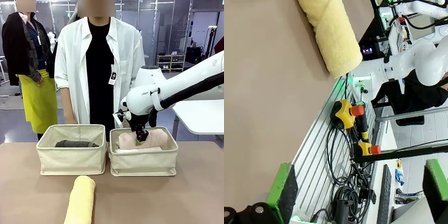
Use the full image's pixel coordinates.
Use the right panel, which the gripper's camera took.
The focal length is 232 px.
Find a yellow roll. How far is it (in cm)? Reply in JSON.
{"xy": [326, 18], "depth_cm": 41.0}
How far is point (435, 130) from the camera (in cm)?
295.9
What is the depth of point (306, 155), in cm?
62.1
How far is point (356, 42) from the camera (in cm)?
46.3
